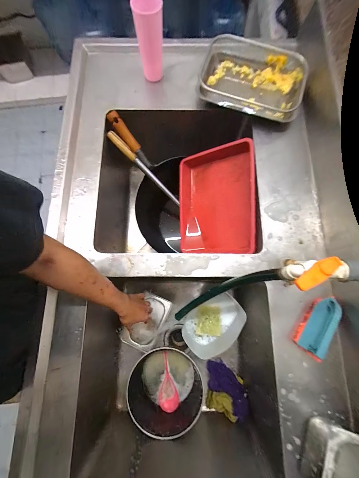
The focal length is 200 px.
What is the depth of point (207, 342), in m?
0.583
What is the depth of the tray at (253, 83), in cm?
57.9
